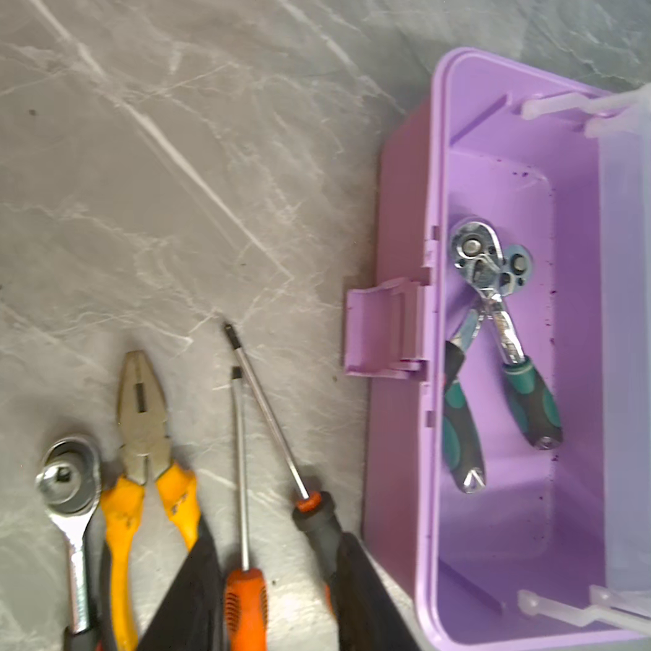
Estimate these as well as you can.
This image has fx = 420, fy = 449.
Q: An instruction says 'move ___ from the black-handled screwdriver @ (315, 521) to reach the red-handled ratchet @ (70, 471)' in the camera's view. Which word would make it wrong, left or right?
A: right
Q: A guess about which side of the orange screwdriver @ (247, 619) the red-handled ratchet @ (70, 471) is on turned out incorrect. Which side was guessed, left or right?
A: right
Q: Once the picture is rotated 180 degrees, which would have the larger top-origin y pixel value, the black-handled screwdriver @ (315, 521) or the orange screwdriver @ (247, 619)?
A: the black-handled screwdriver
